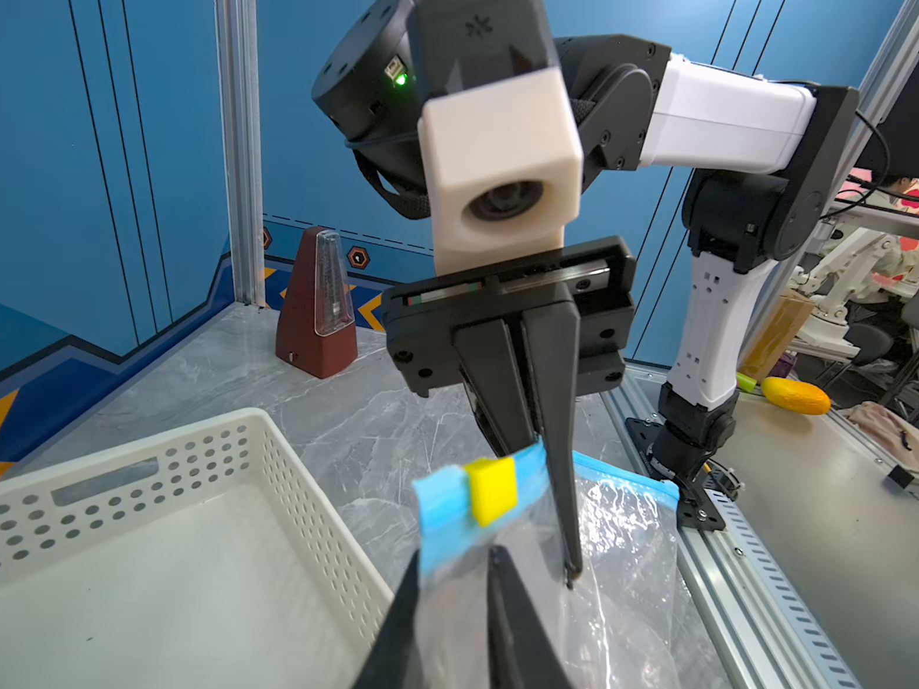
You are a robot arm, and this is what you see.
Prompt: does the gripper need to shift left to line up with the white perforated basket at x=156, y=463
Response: yes

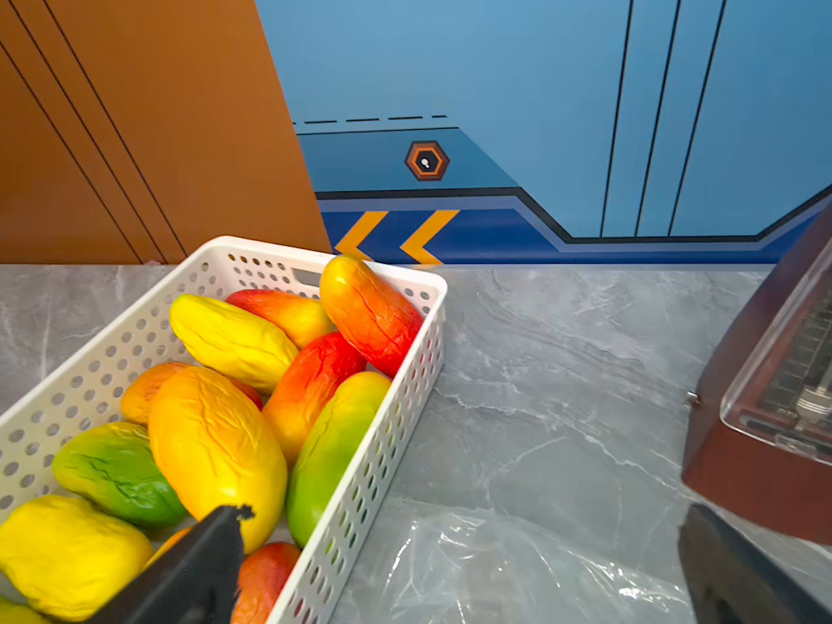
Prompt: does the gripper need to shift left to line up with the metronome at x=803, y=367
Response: no

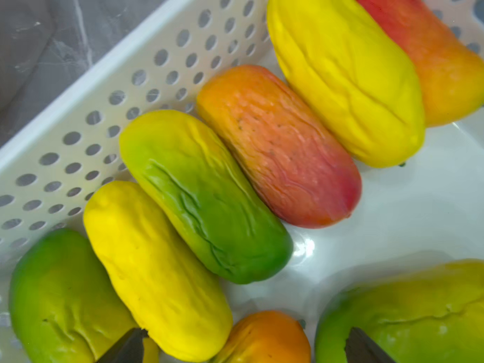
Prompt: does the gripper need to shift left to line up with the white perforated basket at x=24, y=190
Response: yes

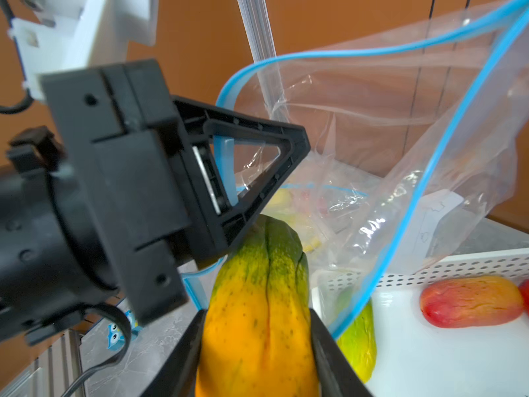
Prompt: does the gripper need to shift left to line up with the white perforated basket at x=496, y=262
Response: no

